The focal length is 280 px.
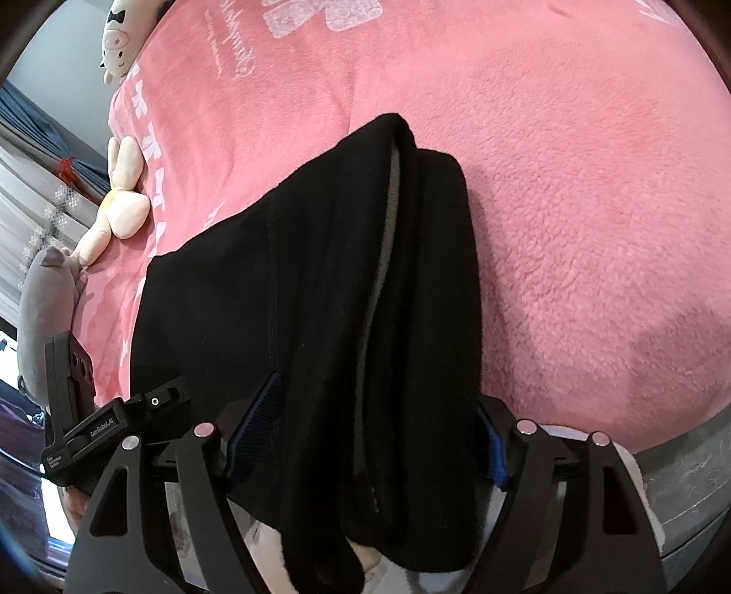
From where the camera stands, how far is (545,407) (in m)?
0.08

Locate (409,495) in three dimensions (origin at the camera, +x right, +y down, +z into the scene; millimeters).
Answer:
(15, 64, 73)

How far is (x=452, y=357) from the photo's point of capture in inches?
3.44

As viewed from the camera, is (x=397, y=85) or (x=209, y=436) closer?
(x=209, y=436)

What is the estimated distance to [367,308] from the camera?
9.7cm

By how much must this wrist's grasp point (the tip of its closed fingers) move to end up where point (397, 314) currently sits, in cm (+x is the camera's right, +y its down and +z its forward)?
(1.1, -3.0, -3.2)

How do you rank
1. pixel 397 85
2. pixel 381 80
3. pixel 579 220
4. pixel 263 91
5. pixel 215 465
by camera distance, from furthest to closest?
1. pixel 263 91
2. pixel 381 80
3. pixel 397 85
4. pixel 579 220
5. pixel 215 465

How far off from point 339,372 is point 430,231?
2.47 inches

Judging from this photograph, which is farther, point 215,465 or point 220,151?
point 220,151

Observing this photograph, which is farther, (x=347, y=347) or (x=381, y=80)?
(x=381, y=80)

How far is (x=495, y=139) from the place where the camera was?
12.9cm

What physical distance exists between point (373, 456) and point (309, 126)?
1.356ft

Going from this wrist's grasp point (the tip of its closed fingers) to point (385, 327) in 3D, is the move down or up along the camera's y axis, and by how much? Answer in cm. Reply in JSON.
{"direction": "up", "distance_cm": 2.6}

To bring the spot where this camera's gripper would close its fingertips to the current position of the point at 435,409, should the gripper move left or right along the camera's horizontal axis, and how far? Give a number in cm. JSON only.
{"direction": "right", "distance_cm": 2.2}

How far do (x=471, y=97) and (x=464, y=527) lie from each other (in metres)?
0.24

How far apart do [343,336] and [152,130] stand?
83.3 cm

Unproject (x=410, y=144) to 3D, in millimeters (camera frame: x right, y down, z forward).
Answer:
(22, -70, 115)

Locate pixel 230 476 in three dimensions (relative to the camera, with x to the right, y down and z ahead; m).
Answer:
(-0.037, 0.050, 0.061)

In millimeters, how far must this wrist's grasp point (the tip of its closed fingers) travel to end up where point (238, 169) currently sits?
429

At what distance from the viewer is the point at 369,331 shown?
0.319ft

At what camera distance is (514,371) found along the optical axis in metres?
0.09

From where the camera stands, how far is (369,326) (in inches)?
3.84

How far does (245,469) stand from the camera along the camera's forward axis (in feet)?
0.23

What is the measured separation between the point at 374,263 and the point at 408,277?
0.01m

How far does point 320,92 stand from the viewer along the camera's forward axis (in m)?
0.35

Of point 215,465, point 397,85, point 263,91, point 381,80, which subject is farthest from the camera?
point 263,91

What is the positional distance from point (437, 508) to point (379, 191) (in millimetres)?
114
